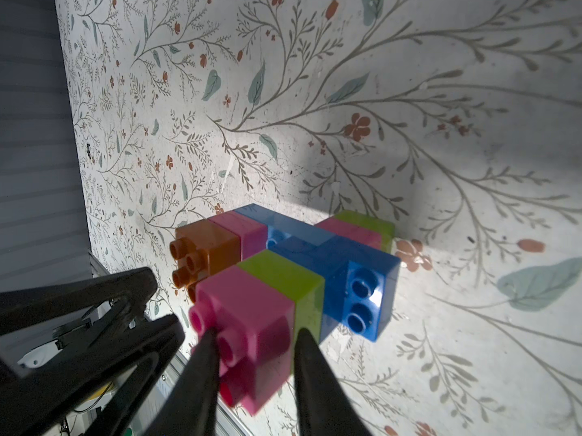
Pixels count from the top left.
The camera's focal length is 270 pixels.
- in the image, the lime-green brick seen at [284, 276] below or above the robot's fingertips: Above.
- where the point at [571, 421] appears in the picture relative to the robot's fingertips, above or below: Below.
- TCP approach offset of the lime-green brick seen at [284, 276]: 1.8 cm.
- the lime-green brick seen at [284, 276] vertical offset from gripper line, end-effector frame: Up 1.1 cm.
